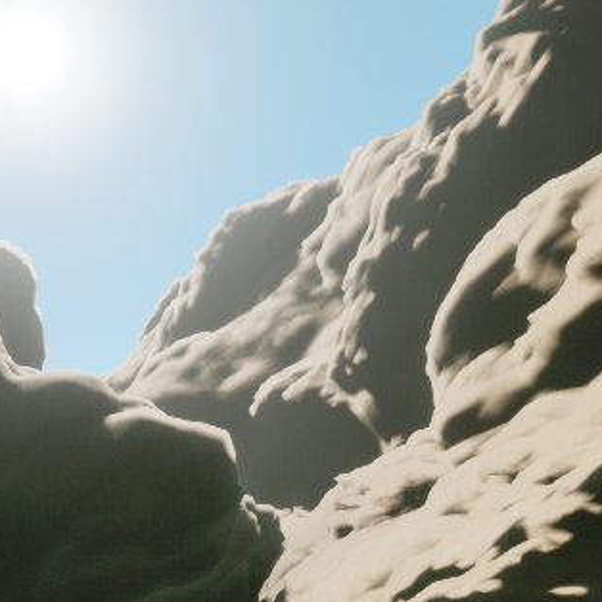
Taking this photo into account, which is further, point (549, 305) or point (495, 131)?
point (495, 131)

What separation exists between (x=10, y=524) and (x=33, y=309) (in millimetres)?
40510

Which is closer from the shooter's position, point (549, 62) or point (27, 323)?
point (27, 323)

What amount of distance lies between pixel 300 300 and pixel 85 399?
71482 millimetres

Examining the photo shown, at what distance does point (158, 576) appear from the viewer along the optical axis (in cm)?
885

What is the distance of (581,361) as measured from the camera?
84.4 feet

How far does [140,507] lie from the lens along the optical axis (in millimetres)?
8152

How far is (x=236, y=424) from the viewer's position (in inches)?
2708

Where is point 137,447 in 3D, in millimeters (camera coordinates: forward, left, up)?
(7672, 2161, -1934)

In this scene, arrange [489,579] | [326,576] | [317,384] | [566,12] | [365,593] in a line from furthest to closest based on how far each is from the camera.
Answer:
[317,384]
[566,12]
[326,576]
[365,593]
[489,579]

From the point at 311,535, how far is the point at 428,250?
24139 mm

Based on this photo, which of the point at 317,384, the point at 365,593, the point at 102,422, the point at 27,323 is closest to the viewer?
the point at 102,422

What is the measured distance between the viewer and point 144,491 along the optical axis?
8045 millimetres

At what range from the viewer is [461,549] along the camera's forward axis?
55.5 ft

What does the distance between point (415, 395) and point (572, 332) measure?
87.4 ft

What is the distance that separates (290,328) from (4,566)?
68.7 meters

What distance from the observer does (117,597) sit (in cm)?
875

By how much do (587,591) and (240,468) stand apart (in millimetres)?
54615

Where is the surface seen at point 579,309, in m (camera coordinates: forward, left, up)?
(25.52, -10.15, -0.45)

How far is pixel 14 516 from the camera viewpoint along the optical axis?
7.47 metres

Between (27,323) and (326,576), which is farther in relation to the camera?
(27,323)

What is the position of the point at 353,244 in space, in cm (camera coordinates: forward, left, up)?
(7625, -558, 649)

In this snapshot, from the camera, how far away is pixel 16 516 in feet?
24.5
